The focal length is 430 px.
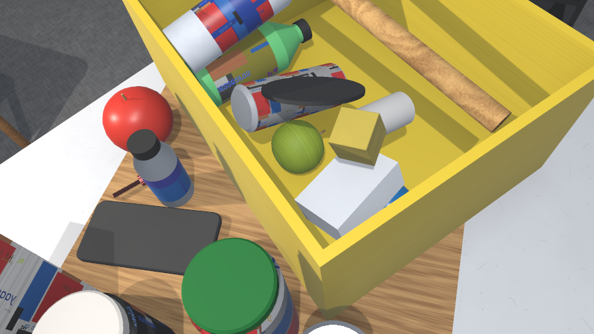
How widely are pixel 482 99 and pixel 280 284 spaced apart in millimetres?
241

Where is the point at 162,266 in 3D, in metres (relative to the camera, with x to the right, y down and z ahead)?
(-0.145, 0.107, 0.468)

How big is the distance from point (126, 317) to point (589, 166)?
19.77 inches

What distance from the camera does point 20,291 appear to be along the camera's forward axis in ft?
1.077

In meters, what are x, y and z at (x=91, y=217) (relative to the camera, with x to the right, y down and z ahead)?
(-0.240, 0.059, 0.509)

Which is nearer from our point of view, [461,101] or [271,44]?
[461,101]

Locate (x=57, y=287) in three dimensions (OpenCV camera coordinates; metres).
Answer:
(-0.202, 0.102, 0.367)

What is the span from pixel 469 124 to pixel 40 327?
1.590 feet

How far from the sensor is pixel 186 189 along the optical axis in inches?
19.77

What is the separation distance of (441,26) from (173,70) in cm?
30.6

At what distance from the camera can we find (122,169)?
1.803ft

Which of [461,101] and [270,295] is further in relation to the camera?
[461,101]

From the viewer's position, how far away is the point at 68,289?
1.250 feet

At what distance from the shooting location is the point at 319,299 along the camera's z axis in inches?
15.35

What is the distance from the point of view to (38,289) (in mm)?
346

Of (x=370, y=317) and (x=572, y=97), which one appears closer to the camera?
(x=572, y=97)

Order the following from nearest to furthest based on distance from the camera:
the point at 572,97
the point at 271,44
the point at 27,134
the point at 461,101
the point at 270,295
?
the point at 270,295, the point at 572,97, the point at 461,101, the point at 271,44, the point at 27,134

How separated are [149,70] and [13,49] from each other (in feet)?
4.334

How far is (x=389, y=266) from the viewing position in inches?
16.19

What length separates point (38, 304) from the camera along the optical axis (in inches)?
13.72

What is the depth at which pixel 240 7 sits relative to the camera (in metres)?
0.479

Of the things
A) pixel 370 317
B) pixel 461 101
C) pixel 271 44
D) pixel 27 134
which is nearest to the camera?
pixel 461 101

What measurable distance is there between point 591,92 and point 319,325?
30.2 cm
